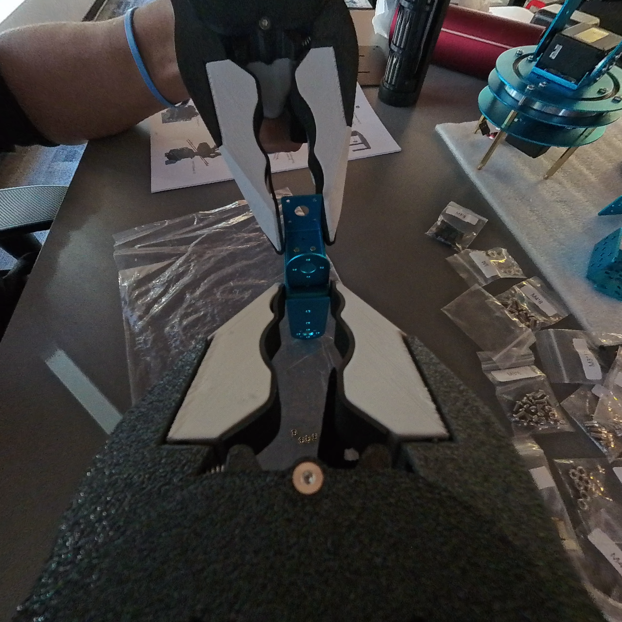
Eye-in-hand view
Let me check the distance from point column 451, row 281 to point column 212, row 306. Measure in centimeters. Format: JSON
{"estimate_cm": 20.5}
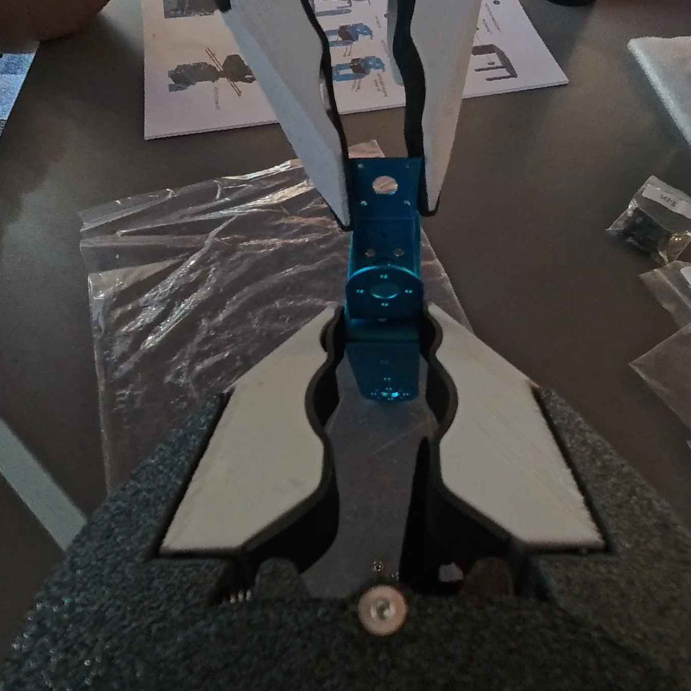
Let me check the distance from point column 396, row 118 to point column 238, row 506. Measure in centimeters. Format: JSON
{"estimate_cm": 26.8}
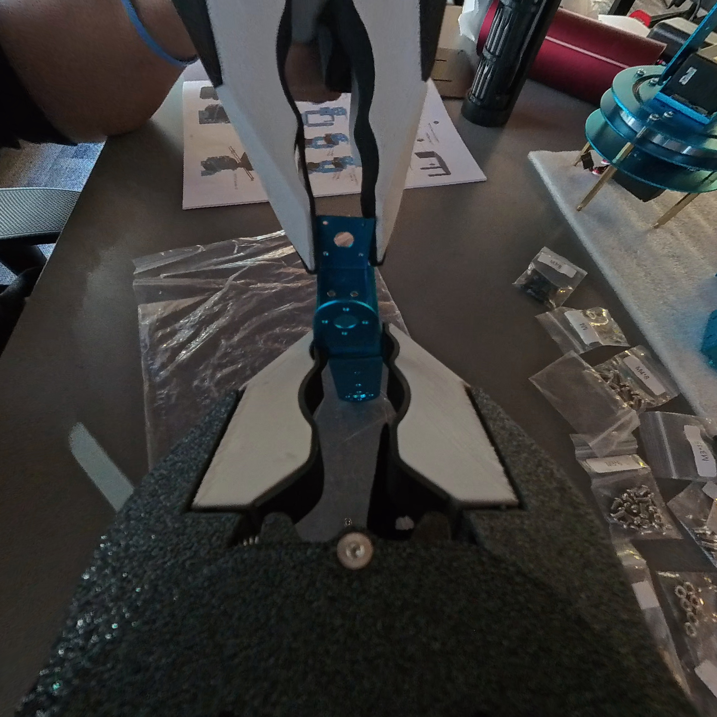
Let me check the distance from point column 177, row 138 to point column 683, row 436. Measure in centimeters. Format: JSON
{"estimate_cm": 47.9}
